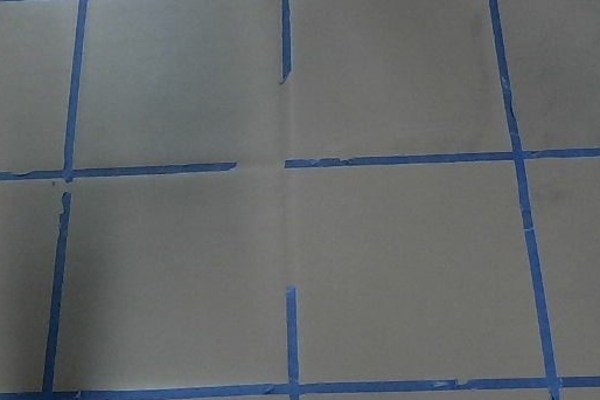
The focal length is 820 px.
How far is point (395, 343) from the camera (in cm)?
79.8
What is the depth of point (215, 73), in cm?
94.0
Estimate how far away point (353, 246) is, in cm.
84.0
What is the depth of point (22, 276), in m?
0.850
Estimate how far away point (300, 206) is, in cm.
86.5
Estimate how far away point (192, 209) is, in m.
0.869
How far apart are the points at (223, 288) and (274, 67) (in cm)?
26.8
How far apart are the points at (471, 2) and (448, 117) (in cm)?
15.3
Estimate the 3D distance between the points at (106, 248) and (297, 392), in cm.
24.9
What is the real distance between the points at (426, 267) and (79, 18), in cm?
50.5
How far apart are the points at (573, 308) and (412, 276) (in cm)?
15.9
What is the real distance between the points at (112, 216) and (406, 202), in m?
0.313
